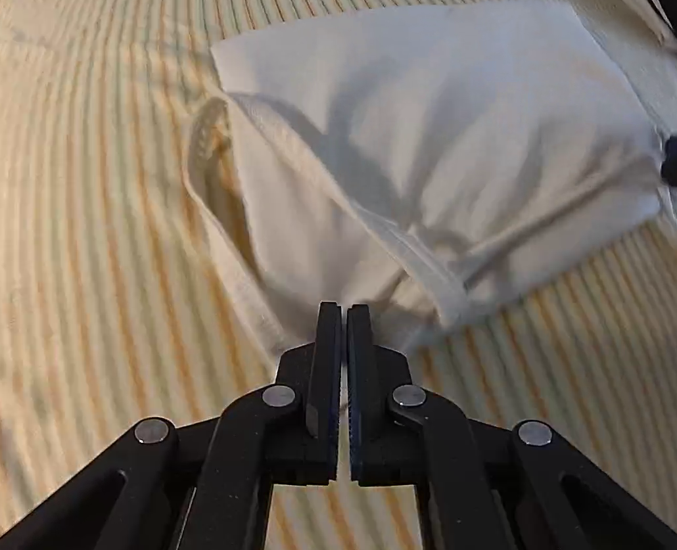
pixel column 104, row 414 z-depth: 11.8cm
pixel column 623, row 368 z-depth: 13.9cm
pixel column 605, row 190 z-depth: 15.2cm
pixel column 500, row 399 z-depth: 13.2cm
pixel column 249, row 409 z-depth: 7.6cm
